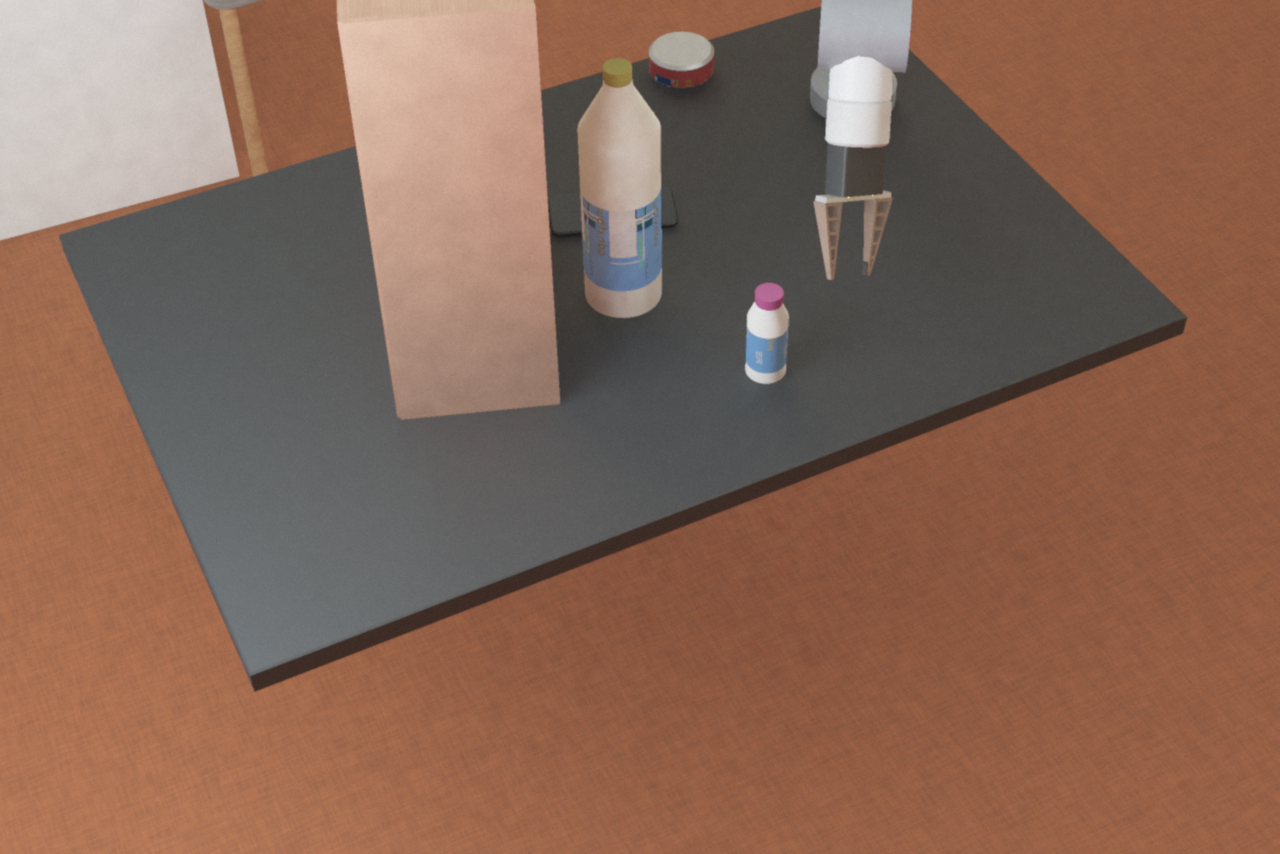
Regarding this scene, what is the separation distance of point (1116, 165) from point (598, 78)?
4.759ft

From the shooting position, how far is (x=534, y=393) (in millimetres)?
2028

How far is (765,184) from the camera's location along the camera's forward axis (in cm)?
230.2

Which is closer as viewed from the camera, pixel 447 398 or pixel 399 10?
pixel 399 10

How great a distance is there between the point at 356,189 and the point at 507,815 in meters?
0.883

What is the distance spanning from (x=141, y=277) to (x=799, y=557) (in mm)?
1143

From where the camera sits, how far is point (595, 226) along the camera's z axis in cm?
205.5

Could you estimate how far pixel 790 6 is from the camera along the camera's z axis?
3937 millimetres

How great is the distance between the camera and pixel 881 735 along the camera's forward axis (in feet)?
8.743

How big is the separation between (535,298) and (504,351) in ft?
0.259

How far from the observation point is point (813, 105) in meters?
2.400

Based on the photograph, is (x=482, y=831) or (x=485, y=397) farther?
(x=482, y=831)

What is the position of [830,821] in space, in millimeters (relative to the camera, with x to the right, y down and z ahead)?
(259, 537, 2568)

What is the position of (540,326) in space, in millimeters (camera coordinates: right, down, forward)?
(-103, -104, 1959)

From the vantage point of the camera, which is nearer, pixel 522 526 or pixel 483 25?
pixel 483 25

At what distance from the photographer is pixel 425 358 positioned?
77.61 inches

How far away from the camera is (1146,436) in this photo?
3063 millimetres

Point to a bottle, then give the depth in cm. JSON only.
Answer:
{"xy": [767, 335], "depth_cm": 201.0}
